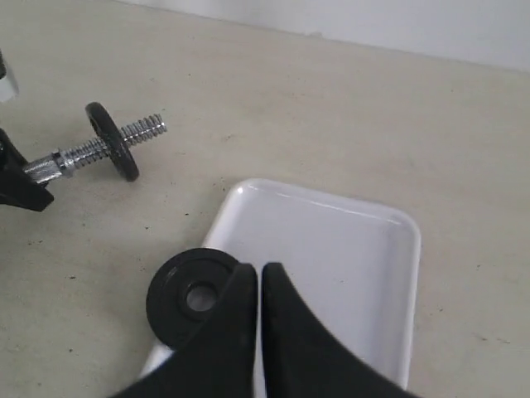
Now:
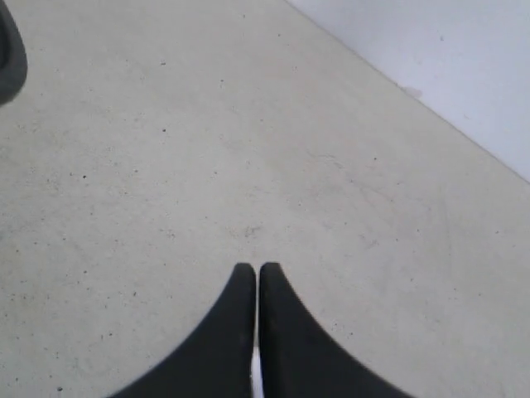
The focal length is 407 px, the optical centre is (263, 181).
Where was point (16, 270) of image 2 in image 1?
[108, 191]
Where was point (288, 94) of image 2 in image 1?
[236, 64]
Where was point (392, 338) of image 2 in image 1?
[331, 163]
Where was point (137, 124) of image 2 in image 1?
[148, 111]
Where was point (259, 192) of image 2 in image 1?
[230, 119]
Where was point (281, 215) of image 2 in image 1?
[247, 126]
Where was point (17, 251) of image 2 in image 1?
[105, 183]
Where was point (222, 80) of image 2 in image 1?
[192, 72]
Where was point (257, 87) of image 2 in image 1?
[215, 68]
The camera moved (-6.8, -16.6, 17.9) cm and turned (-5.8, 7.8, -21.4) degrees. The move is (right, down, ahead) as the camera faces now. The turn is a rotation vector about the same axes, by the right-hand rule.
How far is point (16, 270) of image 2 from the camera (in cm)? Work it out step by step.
Same point in image 1: (108, 191)
Lens distortion: small
Without the rotation = (108, 191) rotated by (5.8, -7.8, 21.4) degrees = (56, 78)
Shift in y = 78 - 270 = -192 px
Pixels from centre = 78 - 181 = -103 px
Depth = (focal length * move down - pixels from centre * move ahead) / shift = (407 * (-16.6) - (-103) * 17.9) / (-192) = (-6756.2 - (-1843.7)) / (-192) = -4912.5 / (-192) = 25.6 cm
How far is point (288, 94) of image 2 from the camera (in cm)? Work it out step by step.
Same point in image 1: (236, 64)
Lens distortion: small
Without the rotation = (236, 64) rotated by (5.8, -7.8, 21.4) degrees = (234, 5)
Shift in y = 5 - 94 = -89 px
Pixels from centre = 5 - 181 = -176 px
Depth = (focal length * move down - pixels from centre * move ahead) / shift = (407 * (-16.6) - (-176) * 17.9) / (-89) = (-6756.2 - (-3150.4)) / (-89) = -3605.8 / (-89) = 40.5 cm
